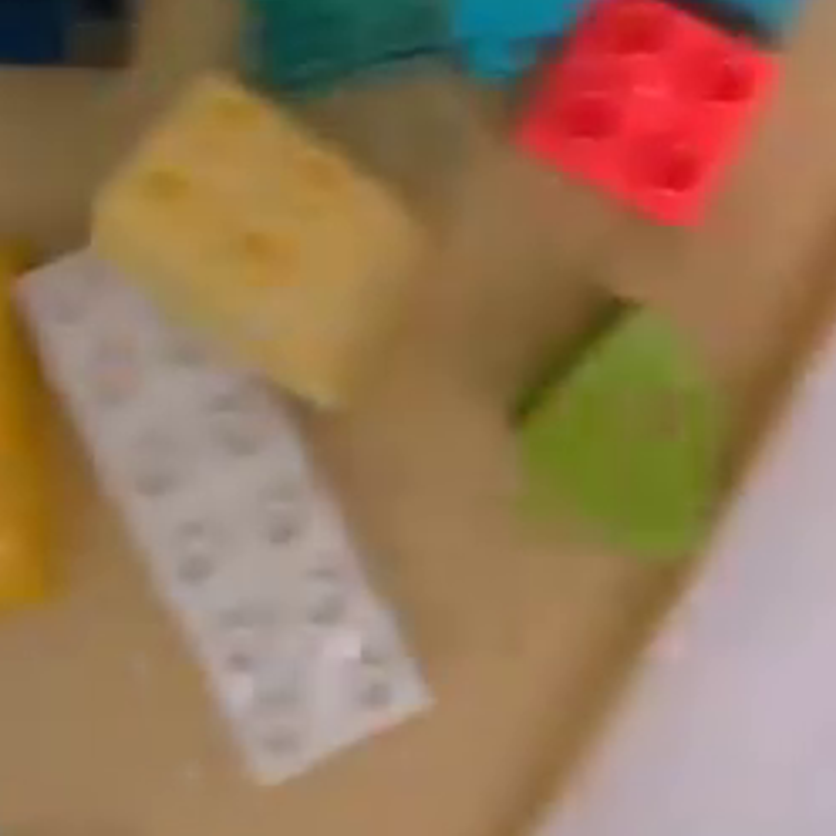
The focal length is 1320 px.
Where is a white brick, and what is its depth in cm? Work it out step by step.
Position in the image: (230, 520)
Edge pixels: (92, 253), (350, 746)
Size in pixels = sqrt((350 - 92)^2 + (746 - 253)^2) = 556 px
Actual size ≈ 9.7 cm
Depth = focal length * actual size / size in pixels = 1320 * 9.7 / 556 = 23.0 cm
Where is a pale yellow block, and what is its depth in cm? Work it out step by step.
Position in the image: (257, 237)
Edge pixels: (140, 147), (390, 329)
Size in pixels = sqrt((390 - 140)^2 + (329 - 147)^2) = 309 px
Actual size ≈ 5.1 cm
Depth = focal length * actual size / size in pixels = 1320 * 5.1 / 309 = 21.8 cm
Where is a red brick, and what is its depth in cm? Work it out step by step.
Position in the image: (645, 96)
Edge pixels: (557, 51), (737, 152)
Size in pixels = sqrt((737 - 557)^2 + (152 - 51)^2) = 206 px
Actual size ≈ 3.3 cm
Depth = focal length * actual size / size in pixels = 1320 * 3.3 / 206 = 21.1 cm
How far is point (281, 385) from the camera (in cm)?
23.2
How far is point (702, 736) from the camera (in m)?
0.24
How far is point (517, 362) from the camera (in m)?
0.24
